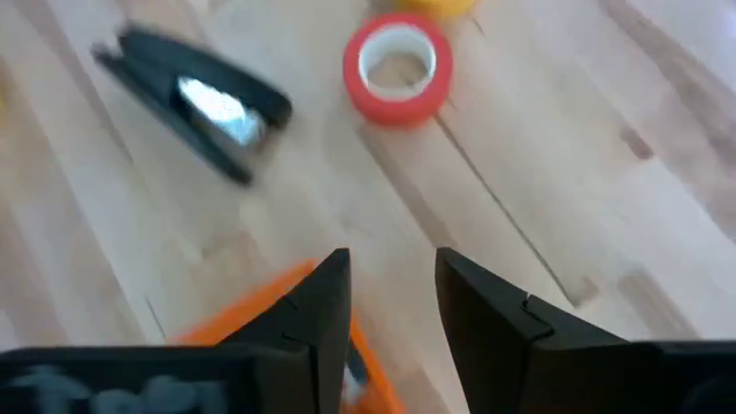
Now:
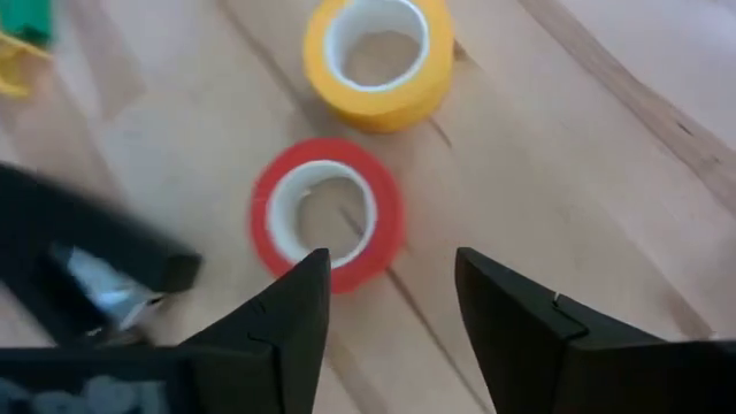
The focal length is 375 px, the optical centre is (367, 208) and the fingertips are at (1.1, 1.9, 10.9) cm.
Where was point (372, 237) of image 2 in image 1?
[429, 83]
